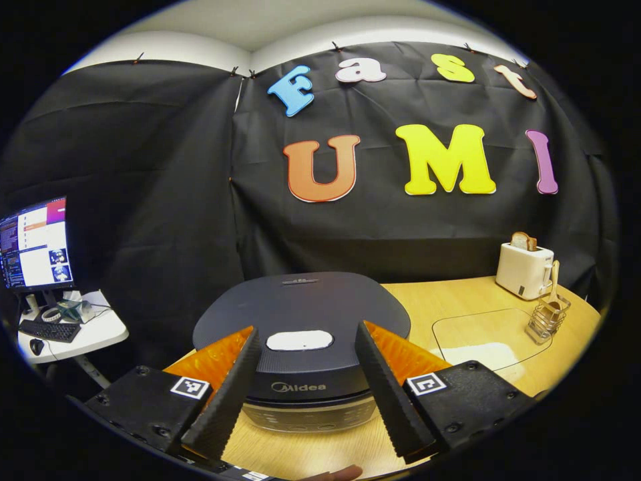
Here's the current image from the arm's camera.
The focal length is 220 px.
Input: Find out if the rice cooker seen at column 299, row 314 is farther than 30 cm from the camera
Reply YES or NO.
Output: NO
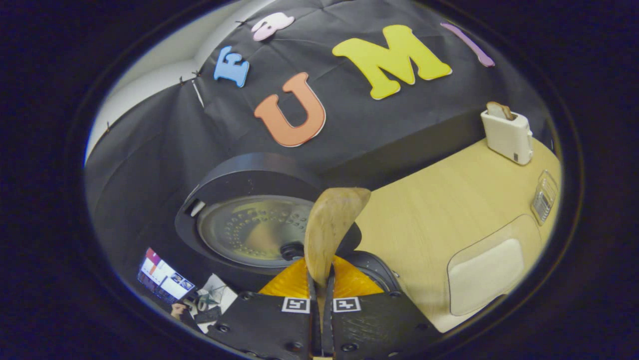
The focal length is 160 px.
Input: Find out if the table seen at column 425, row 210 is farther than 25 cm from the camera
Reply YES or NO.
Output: YES
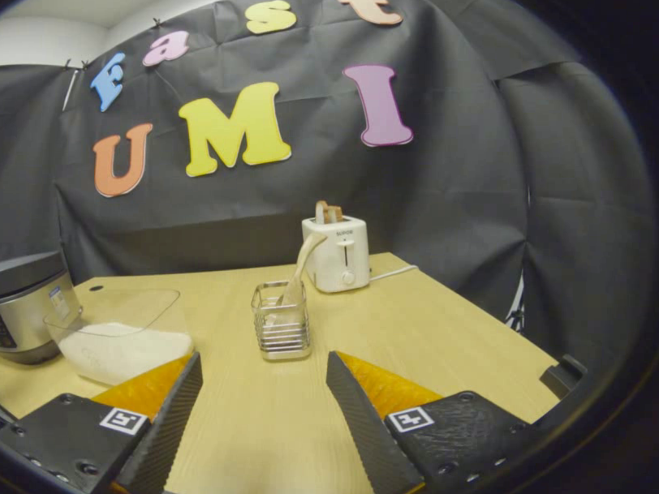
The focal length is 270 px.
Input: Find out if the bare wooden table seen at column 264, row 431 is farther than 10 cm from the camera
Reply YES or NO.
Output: YES
